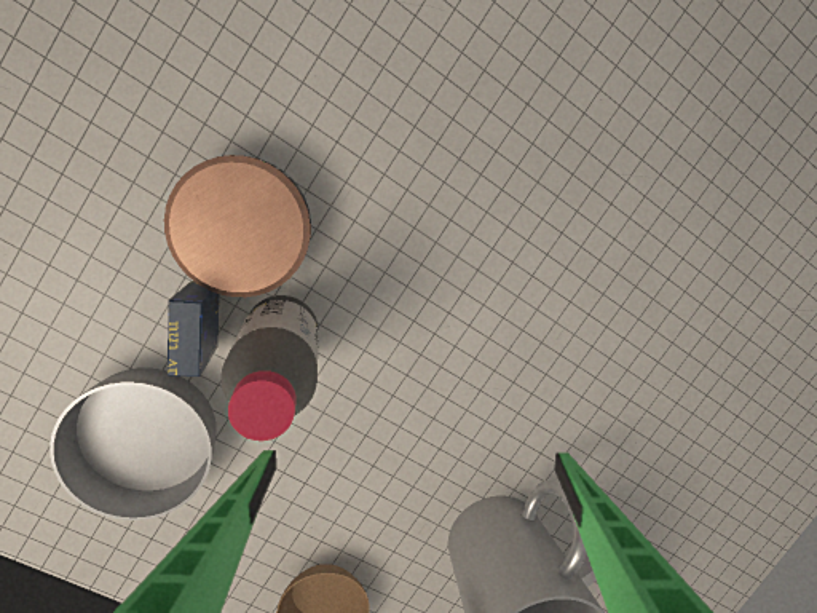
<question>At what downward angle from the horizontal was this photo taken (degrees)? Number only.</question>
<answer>74</answer>
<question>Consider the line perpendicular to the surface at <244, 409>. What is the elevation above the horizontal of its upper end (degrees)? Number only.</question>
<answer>90</answer>
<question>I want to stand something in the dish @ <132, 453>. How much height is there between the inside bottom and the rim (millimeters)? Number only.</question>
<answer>28</answer>
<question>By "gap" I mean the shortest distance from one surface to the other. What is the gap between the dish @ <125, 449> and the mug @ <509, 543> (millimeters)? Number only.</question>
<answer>189</answer>
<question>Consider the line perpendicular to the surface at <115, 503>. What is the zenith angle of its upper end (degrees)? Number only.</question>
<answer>86</answer>
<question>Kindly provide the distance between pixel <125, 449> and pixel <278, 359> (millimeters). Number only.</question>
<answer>182</answer>
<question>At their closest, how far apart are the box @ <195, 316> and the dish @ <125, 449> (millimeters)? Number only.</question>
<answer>20</answer>
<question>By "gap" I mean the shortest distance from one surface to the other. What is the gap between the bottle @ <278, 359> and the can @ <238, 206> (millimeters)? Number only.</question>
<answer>9</answer>
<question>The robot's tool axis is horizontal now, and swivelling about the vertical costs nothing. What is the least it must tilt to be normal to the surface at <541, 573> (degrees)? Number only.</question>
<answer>3</answer>
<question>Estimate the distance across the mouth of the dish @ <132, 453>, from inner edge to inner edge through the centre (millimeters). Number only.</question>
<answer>93</answer>
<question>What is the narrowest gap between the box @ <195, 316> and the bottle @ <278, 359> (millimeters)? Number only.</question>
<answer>17</answer>
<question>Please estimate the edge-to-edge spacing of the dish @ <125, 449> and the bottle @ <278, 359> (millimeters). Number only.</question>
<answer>43</answer>
